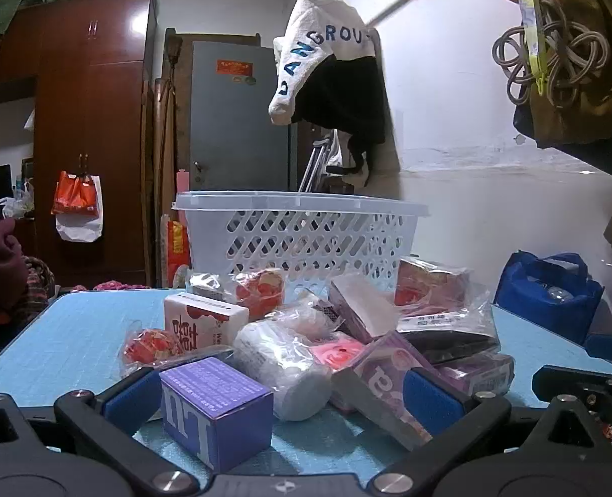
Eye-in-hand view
deeper of the white lattice basket at pixel [302, 236] and the spot at [282, 18]: The spot at [282, 18].
less depth (the grey door at pixel [242, 120] vs the white wrapped roll at pixel [287, 371]): The white wrapped roll.
which nearer the purple box at pixel [217, 411] or the blue table at pixel [71, 346]: The purple box.
